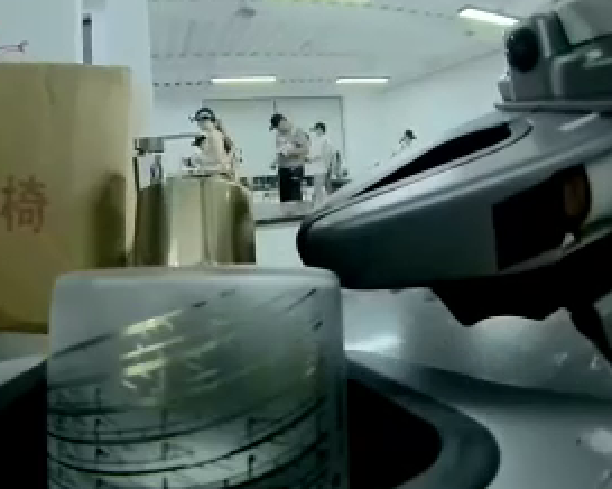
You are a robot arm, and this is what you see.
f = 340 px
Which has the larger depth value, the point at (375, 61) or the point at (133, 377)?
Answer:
point at (375, 61)
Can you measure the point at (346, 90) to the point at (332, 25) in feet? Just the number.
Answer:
8
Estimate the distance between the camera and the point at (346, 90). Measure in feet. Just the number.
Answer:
21
